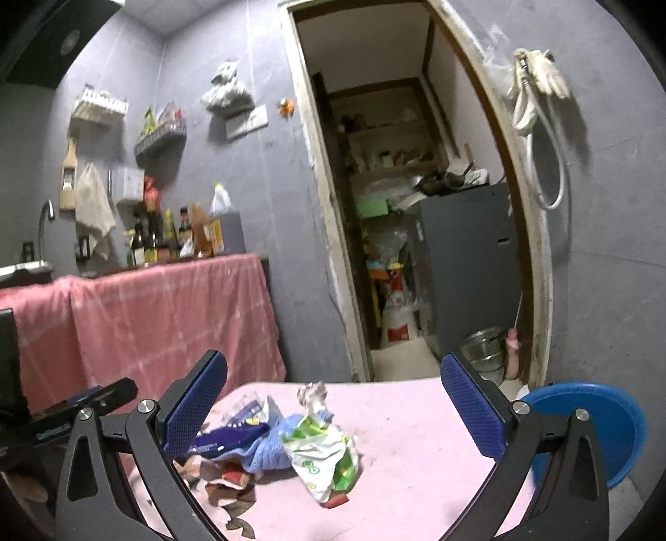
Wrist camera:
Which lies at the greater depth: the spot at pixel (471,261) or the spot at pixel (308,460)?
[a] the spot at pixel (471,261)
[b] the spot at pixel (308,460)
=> [a] the spot at pixel (471,261)
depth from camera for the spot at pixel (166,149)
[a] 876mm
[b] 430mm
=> [a] 876mm
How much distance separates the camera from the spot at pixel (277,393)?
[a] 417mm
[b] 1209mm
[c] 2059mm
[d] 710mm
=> [a] 417mm
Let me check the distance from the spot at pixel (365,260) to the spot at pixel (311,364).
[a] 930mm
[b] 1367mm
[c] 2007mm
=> [a] 930mm
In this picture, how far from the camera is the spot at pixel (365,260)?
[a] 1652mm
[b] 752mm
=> [a] 1652mm
